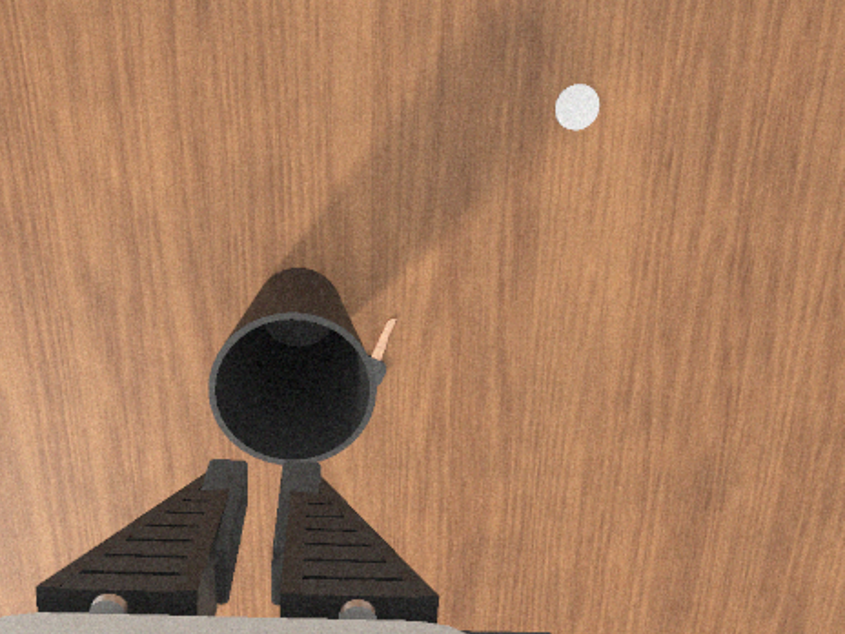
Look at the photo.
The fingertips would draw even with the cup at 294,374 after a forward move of 21.3 centimetres.
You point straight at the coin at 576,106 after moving 15.4 centimetres right and 8.0 centimetres up.
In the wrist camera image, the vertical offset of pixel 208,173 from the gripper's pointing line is 4.3 centimetres up.
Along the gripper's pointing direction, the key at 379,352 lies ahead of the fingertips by 24.7 centimetres.
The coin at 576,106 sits 35.8 centimetres from the camera.
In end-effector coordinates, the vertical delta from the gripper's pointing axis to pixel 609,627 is 28.5 centimetres down.
